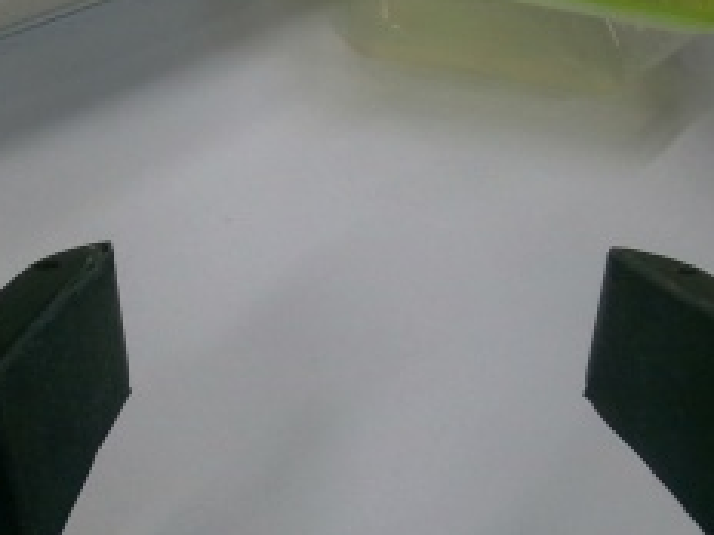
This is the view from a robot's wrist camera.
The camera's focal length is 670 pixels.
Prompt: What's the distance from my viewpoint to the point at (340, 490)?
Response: Around 17.1 centimeters.

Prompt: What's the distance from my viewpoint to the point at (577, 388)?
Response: Around 20.9 centimeters.

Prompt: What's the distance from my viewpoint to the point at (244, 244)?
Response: Around 20.4 centimeters.

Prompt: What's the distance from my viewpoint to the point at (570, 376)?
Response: Around 21.1 centimeters.

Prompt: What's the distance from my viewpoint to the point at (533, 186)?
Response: Around 25.2 centimeters.

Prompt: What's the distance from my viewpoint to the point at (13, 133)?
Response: Around 20.3 centimeters.

